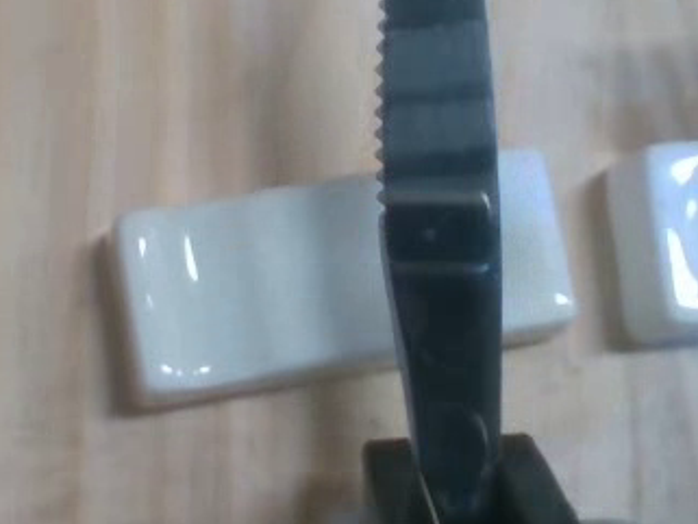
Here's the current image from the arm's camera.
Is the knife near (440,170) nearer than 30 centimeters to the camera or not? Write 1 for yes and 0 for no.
1

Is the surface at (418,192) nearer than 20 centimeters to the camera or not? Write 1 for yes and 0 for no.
1

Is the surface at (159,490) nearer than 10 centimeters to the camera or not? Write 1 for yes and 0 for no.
0

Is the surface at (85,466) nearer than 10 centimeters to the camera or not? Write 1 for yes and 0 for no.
0

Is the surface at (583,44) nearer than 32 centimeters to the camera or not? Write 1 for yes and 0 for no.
1

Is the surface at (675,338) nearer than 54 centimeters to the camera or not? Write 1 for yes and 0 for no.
1

